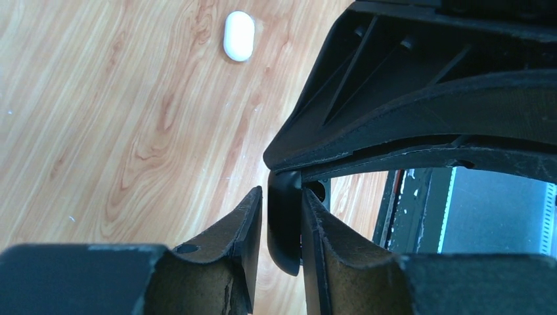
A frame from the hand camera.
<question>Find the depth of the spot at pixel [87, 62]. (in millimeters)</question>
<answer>The spot at pixel [87, 62] sits about 322 millimeters away.</answer>
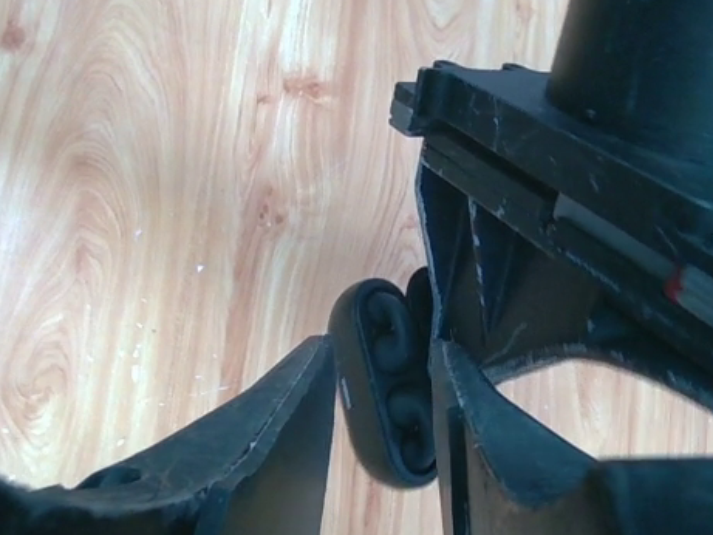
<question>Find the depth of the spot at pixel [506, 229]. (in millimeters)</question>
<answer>The spot at pixel [506, 229] sits about 161 millimeters away.</answer>
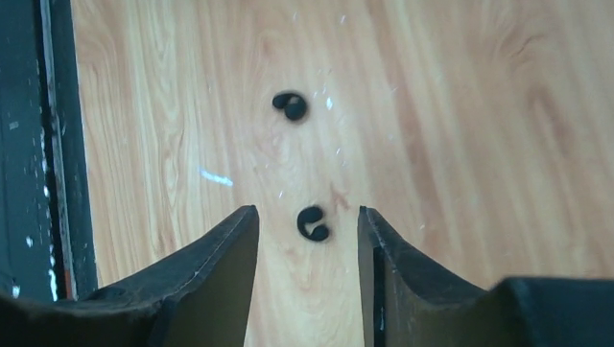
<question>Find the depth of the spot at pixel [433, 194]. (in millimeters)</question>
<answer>The spot at pixel [433, 194] sits about 294 millimeters away.</answer>
